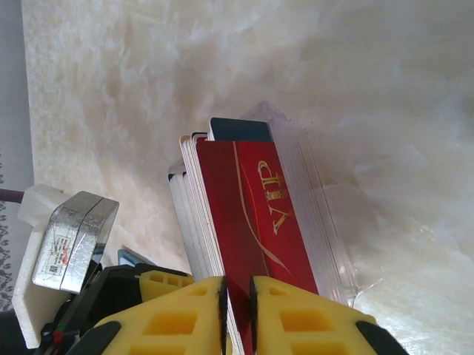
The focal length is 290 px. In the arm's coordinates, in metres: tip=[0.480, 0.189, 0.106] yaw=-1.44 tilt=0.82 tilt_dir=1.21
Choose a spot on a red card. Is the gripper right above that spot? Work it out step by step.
Red card: at (252, 208)
Where the gripper would land: (284, 267)
Error right in the image ~ -0.011 m
Error up in the image ~ 0.023 m
Image right, in the arm's axes = (cos(yaw), sin(yaw)) = (cos(-1.44), sin(-1.44)) = (0.130, -0.991)
Image up, in the arm's axes = (-sin(yaw), cos(yaw)) = (0.991, 0.130)
Move = error right * image right + error up * image up = -0.011 * (0.130, -0.991) + 0.023 * (0.991, 0.130) = (0.021, 0.014) m
New position = tip + move = (0.480, 0.189) + (0.021, 0.014) = (0.501, 0.203) m
Length of the move = sqrt(0.021**2 + 0.014**2) = 0.025 m
Lined up (within 0.02 m)? 0.025 >= 0.02, so no
